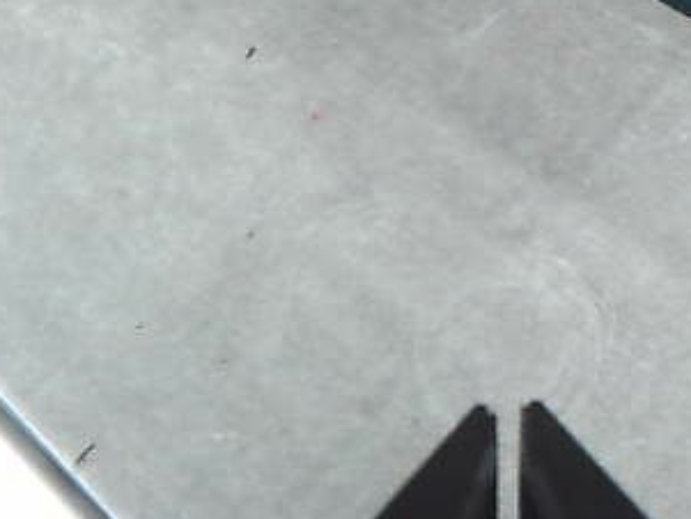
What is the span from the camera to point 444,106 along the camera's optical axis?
370 millimetres

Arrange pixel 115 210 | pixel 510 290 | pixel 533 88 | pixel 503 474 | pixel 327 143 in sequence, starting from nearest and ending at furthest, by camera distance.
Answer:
pixel 503 474
pixel 510 290
pixel 533 88
pixel 327 143
pixel 115 210

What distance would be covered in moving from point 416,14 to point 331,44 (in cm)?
3.5

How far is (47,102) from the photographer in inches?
17.30

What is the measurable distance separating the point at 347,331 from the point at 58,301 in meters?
0.116

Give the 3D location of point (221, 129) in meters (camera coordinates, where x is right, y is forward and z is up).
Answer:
(-0.047, 0.402, 0.050)

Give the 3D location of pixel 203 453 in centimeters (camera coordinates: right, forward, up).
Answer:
(-4.6, 35.8, -6.4)

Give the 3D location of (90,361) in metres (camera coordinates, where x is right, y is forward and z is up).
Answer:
(-0.088, 0.388, -0.035)

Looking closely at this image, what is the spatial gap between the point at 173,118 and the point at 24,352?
0.331 ft

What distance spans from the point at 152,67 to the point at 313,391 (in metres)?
0.157

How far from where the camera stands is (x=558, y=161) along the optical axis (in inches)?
13.58

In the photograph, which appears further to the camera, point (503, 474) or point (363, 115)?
point (363, 115)

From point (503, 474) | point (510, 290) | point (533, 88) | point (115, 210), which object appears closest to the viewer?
point (503, 474)

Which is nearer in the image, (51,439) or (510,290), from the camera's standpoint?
(510,290)

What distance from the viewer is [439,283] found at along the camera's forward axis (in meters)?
0.346

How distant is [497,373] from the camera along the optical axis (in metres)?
0.328

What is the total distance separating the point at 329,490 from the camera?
1.105 feet

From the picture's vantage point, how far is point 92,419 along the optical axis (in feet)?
1.243

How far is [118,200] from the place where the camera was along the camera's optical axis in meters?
0.409

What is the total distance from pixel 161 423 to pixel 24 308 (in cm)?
7.7

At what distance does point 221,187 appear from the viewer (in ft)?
1.289

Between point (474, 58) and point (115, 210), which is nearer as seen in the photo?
point (474, 58)
